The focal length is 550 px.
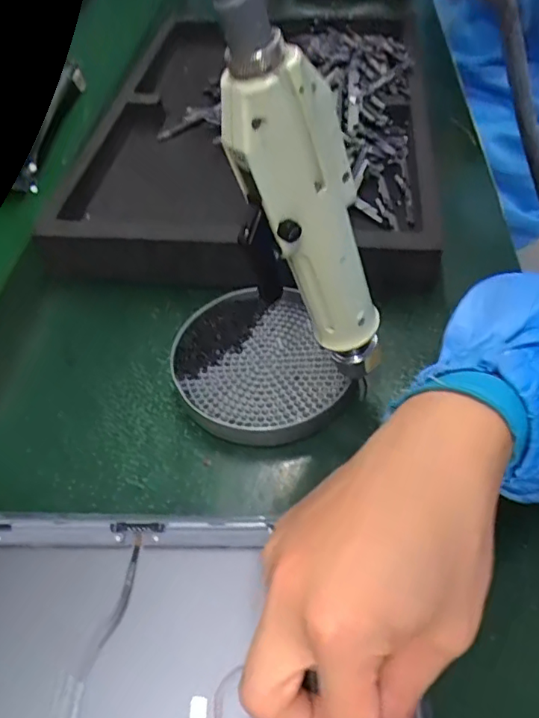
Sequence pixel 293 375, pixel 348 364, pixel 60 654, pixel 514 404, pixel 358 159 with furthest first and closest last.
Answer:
pixel 358 159 > pixel 293 375 > pixel 348 364 > pixel 60 654 > pixel 514 404

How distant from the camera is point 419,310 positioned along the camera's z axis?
37.4 cm

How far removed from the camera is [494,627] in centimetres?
24.9

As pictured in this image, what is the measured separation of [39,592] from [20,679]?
3.7 cm

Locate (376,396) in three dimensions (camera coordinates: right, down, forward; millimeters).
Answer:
(65, 23, 335)

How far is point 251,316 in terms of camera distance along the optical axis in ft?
1.225

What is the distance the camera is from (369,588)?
0.175 metres

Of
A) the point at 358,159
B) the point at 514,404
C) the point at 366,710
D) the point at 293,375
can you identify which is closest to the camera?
the point at 366,710

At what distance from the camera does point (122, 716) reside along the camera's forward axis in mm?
228

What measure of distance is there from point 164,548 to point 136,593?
0.077 ft

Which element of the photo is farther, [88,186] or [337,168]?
[88,186]

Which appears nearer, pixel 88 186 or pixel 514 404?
pixel 514 404

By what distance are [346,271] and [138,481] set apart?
0.165m

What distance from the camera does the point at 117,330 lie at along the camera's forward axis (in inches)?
15.16

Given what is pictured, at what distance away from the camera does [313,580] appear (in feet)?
0.596

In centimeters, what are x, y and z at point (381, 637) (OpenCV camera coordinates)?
(3.5, 8.7, 17.1)

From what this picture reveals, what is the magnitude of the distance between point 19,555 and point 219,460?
111 mm

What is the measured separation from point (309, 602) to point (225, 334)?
211 millimetres

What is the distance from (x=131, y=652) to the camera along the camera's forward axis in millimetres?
244

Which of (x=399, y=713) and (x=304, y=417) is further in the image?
(x=304, y=417)

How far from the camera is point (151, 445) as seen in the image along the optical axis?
12.75 inches

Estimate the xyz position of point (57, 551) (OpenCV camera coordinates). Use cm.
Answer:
(-10.5, 9.5, 27.1)

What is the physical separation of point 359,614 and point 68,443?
219mm
